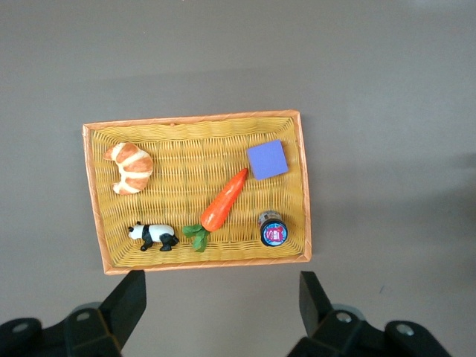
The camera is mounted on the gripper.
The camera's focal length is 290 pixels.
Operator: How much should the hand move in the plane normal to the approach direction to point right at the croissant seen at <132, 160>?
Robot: 18.9 cm to the left; 6.9 cm up
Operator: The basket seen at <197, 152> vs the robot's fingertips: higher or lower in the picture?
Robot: higher
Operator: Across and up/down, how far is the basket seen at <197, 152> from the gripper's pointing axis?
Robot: 7.7 cm to the left; 8.3 cm up
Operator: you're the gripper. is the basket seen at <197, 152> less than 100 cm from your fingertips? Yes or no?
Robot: yes
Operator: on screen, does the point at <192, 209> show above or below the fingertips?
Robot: above
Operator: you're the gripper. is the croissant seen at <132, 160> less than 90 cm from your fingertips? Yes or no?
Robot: yes
